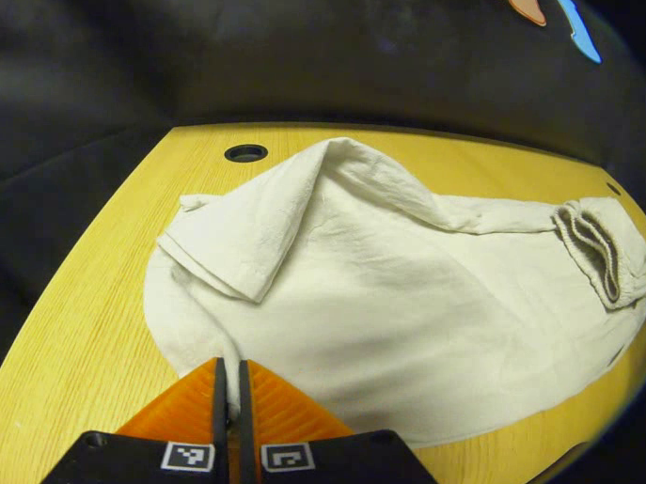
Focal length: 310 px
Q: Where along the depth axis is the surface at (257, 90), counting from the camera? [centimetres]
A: 39.1cm
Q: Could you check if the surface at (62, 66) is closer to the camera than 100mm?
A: nope
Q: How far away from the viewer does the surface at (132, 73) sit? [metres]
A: 0.308m
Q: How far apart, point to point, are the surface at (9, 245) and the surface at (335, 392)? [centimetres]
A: 66.2cm
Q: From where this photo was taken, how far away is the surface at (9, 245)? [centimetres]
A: 35.3cm
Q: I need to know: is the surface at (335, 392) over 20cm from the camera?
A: nope
